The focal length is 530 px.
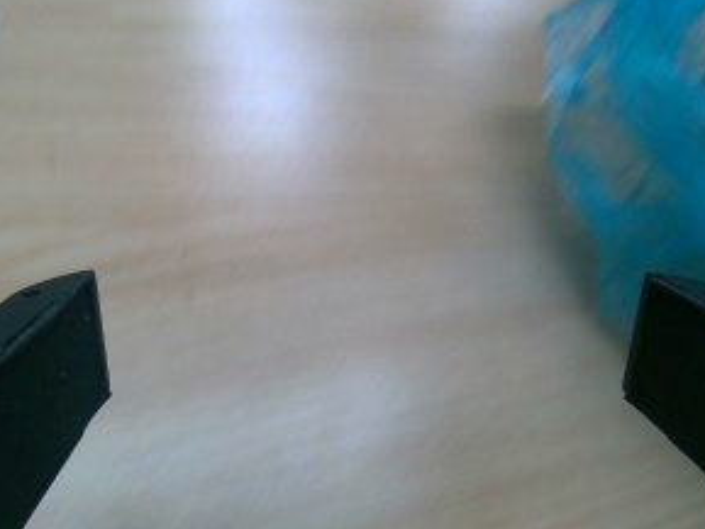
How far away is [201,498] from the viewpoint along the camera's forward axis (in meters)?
0.131

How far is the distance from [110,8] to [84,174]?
12.1cm

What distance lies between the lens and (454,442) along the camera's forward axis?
15.7 centimetres

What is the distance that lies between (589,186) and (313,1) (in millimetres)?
194

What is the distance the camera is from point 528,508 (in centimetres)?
15.0

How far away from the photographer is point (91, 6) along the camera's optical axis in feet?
0.830

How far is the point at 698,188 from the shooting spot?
16.6 cm

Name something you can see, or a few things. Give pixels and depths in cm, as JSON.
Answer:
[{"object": "blue bag", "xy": [691, 125], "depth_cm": 16.9}]

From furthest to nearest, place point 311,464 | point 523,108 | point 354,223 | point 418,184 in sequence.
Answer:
point 523,108 > point 418,184 > point 354,223 > point 311,464

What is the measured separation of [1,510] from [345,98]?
223mm

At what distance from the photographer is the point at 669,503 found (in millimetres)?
161

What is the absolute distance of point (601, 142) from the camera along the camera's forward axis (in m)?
0.200

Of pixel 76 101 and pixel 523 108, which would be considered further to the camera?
pixel 523 108

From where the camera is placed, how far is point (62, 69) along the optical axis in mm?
218

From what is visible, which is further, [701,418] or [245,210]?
[245,210]

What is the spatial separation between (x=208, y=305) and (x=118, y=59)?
138 millimetres

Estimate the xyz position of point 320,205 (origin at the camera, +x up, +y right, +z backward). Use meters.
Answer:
(0.022, -0.012, -0.202)

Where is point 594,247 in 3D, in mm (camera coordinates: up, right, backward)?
(7, 99, -225)
